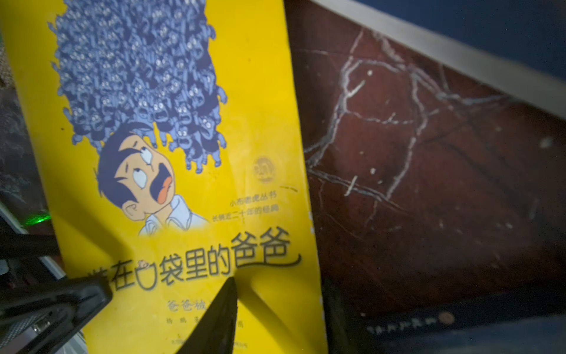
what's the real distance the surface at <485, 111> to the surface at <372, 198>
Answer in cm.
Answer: 4.4 centimeters
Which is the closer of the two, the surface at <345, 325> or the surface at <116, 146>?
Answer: the surface at <345, 325>
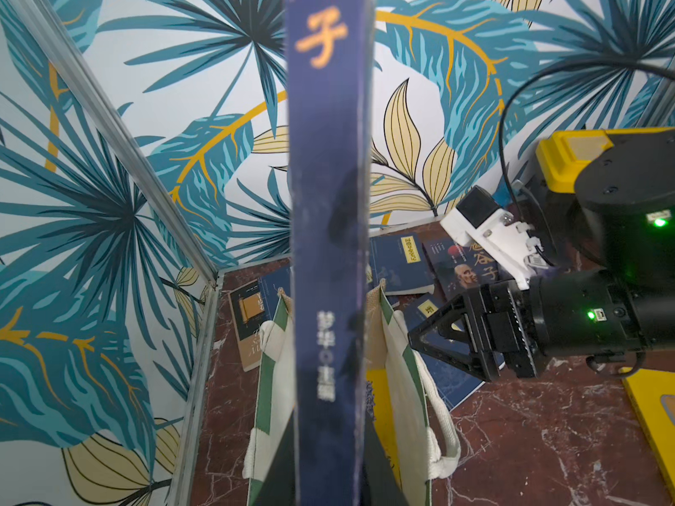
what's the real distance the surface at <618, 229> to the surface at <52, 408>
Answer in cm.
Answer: 55.7 centimeters
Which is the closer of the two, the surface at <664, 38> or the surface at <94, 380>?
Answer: the surface at <94, 380>
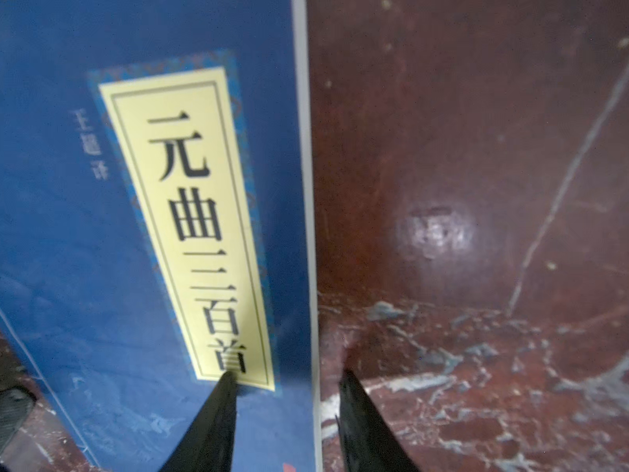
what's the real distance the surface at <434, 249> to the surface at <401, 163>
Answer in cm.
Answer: 2.5 centimeters
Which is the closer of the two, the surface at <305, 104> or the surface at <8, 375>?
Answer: the surface at <305, 104>
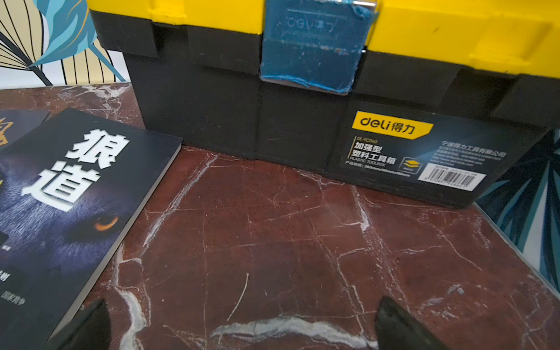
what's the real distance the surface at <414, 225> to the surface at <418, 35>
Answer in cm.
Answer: 15.5 centimeters
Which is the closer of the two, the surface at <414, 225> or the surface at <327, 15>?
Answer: the surface at <327, 15>
